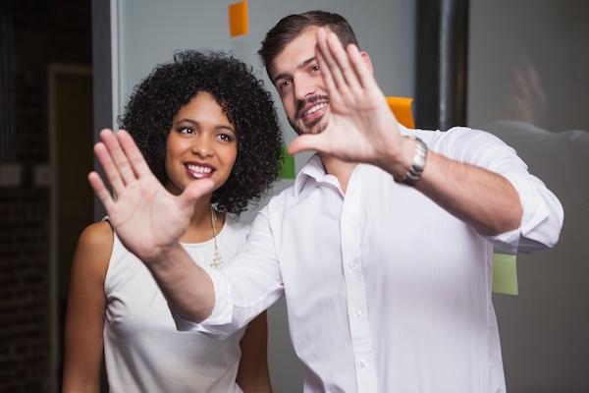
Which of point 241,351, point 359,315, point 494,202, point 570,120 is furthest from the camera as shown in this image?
point 570,120

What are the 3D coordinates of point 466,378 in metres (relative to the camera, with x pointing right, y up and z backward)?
(0.35, -0.36, -1.40)

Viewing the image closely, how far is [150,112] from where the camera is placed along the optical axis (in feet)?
5.93

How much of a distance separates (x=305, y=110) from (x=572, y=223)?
3.41 ft

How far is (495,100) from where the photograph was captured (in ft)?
7.43

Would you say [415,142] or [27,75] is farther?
[27,75]

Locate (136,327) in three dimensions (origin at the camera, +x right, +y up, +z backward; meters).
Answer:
(-0.37, -0.31, -1.66)

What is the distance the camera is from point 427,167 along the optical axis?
111 cm

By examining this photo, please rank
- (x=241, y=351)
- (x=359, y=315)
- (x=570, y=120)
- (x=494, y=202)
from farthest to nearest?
(x=570, y=120) > (x=241, y=351) > (x=359, y=315) > (x=494, y=202)

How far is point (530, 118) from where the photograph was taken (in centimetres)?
221

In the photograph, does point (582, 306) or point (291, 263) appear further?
point (582, 306)

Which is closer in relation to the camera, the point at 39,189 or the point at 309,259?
the point at 309,259

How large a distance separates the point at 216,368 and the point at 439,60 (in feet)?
4.07

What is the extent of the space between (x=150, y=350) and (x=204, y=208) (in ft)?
1.25

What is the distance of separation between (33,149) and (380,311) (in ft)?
13.7

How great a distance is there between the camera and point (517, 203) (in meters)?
1.16

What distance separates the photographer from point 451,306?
4.67 ft

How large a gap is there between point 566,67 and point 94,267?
4.99ft

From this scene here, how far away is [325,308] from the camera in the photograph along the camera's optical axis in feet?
4.89

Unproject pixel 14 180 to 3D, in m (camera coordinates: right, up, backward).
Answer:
(-1.93, 0.11, -4.82)

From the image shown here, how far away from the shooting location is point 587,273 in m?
2.12

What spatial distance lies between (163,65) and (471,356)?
1076 mm

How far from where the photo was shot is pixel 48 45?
17.1 ft
